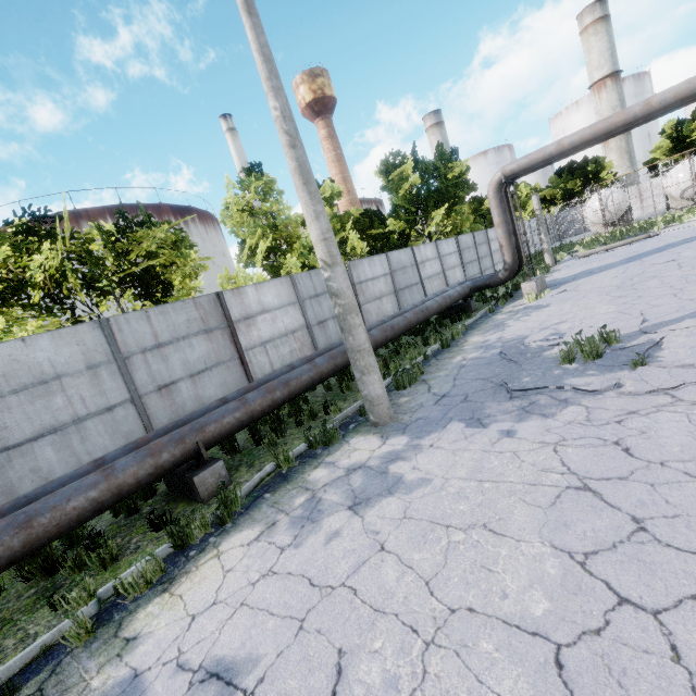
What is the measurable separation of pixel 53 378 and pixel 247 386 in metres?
3.71

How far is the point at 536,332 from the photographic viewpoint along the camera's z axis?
9.37m

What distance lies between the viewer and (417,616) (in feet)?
9.21

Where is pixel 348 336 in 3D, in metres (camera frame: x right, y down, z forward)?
(0.01, -0.21, 6.43)

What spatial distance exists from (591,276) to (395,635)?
16.3 m

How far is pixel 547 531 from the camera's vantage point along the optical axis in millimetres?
3186

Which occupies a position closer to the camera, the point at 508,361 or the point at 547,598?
the point at 547,598

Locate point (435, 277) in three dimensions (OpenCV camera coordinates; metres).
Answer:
(4.97, -3.98, 19.75)

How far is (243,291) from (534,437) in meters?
8.59

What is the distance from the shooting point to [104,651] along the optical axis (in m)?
3.48

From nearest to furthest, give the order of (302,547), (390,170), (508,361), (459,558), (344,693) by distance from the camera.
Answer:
(344,693)
(459,558)
(302,547)
(508,361)
(390,170)

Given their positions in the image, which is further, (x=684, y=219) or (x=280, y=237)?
(x=684, y=219)

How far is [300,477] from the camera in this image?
18.7 feet

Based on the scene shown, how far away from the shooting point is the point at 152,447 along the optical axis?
18.2ft

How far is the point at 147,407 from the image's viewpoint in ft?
26.6

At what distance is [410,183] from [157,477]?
19.8 m

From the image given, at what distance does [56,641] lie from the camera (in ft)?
12.5

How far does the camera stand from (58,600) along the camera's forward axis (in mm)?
4348

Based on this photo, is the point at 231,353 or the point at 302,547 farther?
the point at 231,353

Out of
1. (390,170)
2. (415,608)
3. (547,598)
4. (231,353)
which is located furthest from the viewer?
(390,170)

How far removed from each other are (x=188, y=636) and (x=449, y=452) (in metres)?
3.64

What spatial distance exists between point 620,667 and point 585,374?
4779 millimetres

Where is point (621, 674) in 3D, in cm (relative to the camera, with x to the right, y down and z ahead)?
(162, 193, 206)
